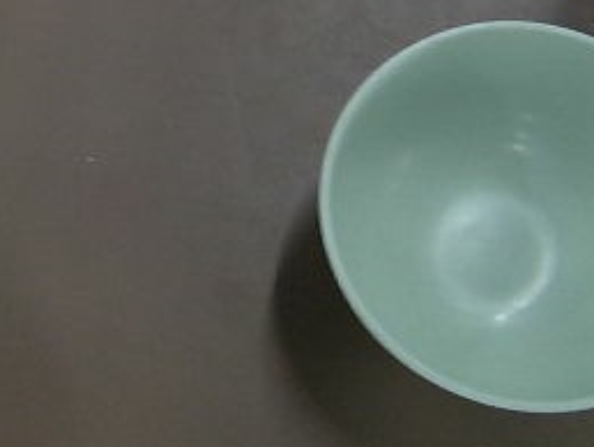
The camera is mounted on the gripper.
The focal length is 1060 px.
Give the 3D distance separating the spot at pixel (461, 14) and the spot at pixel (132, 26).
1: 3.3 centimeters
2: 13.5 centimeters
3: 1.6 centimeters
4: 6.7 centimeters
2
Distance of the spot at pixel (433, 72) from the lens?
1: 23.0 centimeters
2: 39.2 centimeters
2
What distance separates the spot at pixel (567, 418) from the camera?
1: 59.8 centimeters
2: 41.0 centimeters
2
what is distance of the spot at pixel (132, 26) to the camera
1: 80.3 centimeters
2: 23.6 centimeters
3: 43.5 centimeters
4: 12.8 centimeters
3
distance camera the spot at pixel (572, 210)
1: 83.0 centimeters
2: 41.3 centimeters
2
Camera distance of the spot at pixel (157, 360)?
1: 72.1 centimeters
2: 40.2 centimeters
2
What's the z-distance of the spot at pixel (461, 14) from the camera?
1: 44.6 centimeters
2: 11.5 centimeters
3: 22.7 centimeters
1
